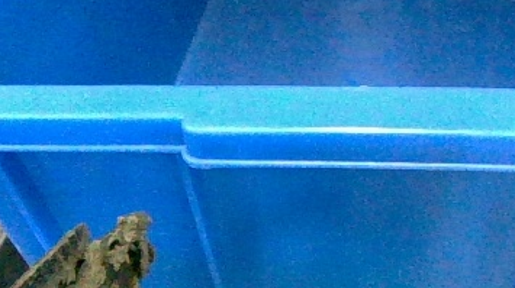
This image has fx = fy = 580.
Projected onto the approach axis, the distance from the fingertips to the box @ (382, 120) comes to 2.6 in.
